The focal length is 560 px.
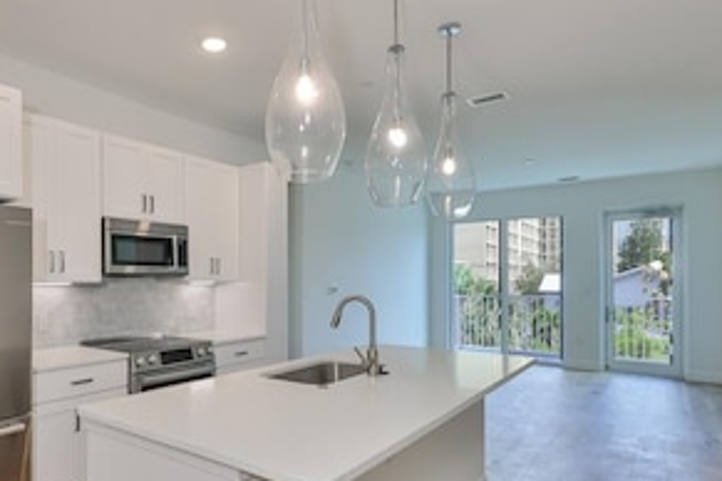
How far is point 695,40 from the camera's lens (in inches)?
144

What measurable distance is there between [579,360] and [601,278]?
45.6 inches

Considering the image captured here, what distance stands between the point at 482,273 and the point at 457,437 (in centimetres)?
638

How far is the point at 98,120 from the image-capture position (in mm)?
3646

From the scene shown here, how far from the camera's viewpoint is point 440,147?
126 inches

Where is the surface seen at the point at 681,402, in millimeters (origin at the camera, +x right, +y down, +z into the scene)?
(3077, 1680, 6390)

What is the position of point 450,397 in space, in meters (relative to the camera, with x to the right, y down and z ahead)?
(0.29, 0.59, 2.16)

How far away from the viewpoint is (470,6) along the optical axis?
2970 mm

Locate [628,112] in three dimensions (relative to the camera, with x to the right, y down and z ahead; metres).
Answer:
(2.01, -1.00, 5.07)

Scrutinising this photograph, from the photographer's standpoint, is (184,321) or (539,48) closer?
(539,48)

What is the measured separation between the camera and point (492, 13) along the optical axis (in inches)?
121

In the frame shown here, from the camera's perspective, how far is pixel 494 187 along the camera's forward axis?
337 inches

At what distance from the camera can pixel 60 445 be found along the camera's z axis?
8.75ft

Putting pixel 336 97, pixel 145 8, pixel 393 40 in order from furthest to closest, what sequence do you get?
pixel 393 40
pixel 145 8
pixel 336 97

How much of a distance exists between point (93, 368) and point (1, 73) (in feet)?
6.08

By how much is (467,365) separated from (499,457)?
1.58 m

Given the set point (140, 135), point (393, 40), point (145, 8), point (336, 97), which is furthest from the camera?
point (140, 135)

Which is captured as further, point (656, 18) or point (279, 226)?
point (279, 226)

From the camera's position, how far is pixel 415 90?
417 cm

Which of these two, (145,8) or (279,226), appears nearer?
(145,8)

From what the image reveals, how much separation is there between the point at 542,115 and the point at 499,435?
8.57 feet

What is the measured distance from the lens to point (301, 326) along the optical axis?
5378 mm

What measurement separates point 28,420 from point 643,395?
6.30 m
